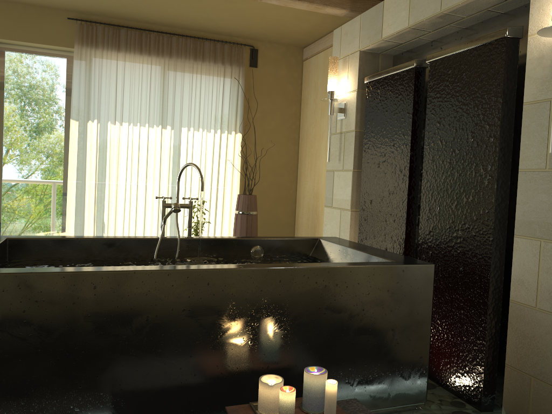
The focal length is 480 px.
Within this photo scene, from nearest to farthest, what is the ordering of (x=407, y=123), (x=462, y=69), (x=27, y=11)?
(x=462, y=69)
(x=407, y=123)
(x=27, y=11)

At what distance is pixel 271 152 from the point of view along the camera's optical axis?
5.43 m

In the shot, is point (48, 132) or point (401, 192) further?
point (48, 132)

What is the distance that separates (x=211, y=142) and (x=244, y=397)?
347cm

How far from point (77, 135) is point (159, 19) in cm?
140

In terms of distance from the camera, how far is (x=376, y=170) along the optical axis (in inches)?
135

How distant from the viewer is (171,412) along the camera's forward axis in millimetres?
1961

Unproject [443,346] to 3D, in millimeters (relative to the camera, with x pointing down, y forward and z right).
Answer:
(832, 2712, 950)

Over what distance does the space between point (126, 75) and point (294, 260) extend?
9.57ft

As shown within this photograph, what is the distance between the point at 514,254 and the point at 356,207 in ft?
5.16

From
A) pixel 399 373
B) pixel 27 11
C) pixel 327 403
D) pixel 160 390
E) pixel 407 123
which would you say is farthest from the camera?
pixel 27 11

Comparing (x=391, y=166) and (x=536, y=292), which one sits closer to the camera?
(x=536, y=292)

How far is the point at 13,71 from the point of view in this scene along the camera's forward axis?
15.2 ft

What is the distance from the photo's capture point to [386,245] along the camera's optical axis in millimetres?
3277

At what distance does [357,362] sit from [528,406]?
776mm

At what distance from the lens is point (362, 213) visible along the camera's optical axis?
11.7 ft

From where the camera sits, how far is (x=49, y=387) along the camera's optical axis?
179 cm

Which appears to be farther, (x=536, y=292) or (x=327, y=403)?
(x=536, y=292)

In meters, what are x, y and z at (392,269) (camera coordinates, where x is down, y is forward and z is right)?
(0.33, 2.30, 0.56)

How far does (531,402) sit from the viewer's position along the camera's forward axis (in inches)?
84.2

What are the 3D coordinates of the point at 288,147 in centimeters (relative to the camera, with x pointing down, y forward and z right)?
(-59, 549, 14)

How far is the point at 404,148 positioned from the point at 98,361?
7.22 feet

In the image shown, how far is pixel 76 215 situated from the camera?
4.72m
